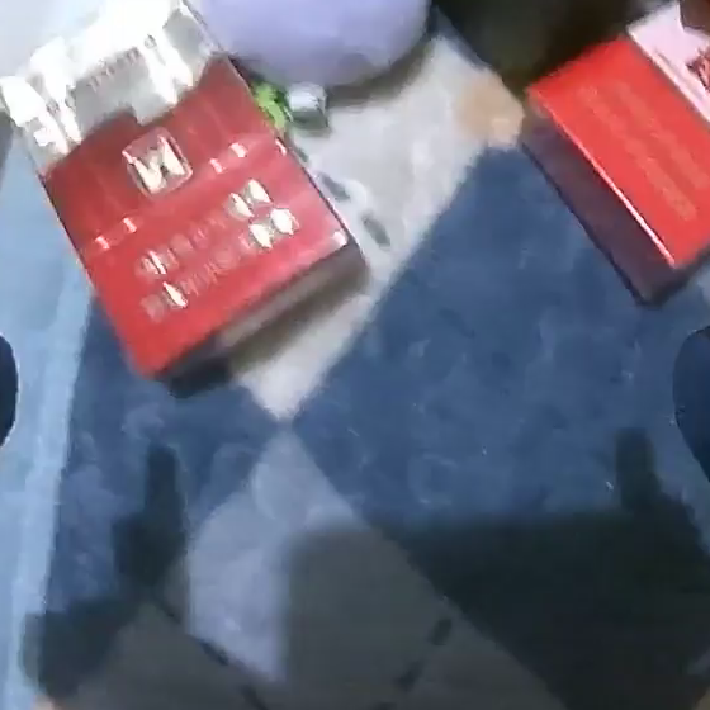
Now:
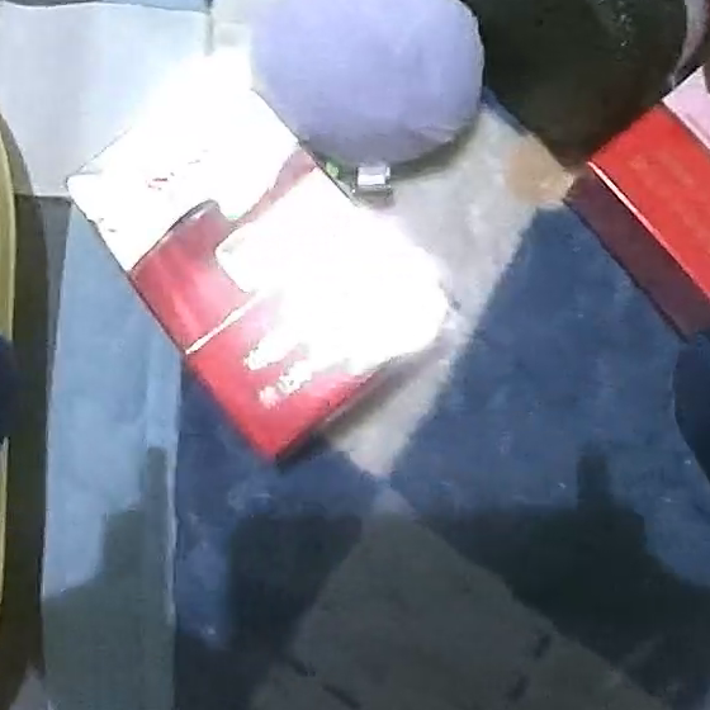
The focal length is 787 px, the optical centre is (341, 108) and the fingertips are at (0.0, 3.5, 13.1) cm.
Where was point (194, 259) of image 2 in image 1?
[104, 166]
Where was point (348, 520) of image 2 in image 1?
[239, 459]
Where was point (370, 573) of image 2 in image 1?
[257, 522]
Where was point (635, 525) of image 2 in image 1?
[565, 509]
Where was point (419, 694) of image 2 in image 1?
[297, 664]
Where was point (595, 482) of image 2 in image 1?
[522, 453]
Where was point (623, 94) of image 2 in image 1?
[566, 13]
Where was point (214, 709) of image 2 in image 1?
[77, 643]
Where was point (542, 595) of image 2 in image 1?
[447, 574]
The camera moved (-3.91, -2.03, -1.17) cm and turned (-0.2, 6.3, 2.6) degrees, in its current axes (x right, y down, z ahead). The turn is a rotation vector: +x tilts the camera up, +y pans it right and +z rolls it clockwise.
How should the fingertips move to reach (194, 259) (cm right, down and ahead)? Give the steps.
In image 1: (104, 166)
Lens distortion: small
Without the rotation = (104, 166) rotated by (0.2, -6.3, -2.6) degrees = (9, 179)
Shift in x = 9 - 194 = -185 px
Pixels from centre = 9 - 341 = -332 px
Depth = (focal length * move right - pixels from centre * move ahead) / shift = (787 * (-3.91) - (-332) * (-1.17)) / (-185) = (-3077.17 - 388.44) / (-185) = -3465.61 / (-185) = 18.7 cm
Right of the camera = (x - centre x) * depth / focal length = (194 - 341) * 18.7 / 787 = -3.5 cm
Down from the camera = (y - centre y) * depth / focal length = (259 - 108) * 18.7 / 787 = 3.6 cm
From the fingertips = (right, down, depth) - fingertips = (-3.5, 3.6, 18.7) - (0.0, 3.5, 13.1) = (-3.5, 0.1, 5.6) cm
Between the fingers? no
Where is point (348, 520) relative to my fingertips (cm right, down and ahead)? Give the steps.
In image 1: (239, 459)
Lens distortion: noticeable, but triangulation still works here
Without the rotation = (239, 459) rotated by (0.2, -6.3, -2.6) degrees = (166, 469)
Shift in x = 166 - 348 = -182 px
Pixels from centre = 166 - 341 = -175 px
Depth = (focal length * move right - pixels from centre * move ahead) / shift = (787 * (-3.91) - (-175) * (-1.17)) / (-182) = (-3077.17 - 204.75) / (-182) = -3281.92 / (-182) = 18.0 cm
Right of the camera ~ 0.2 cm
Down from the camera ~ 10.5 cm
From the fingertips = (right, down, depth) - fingertips = (0.2, 10.5, 18.0) - (0.0, 3.5, 13.1) = (0.2, 7.0, 4.9) cm
Between the fingers? no
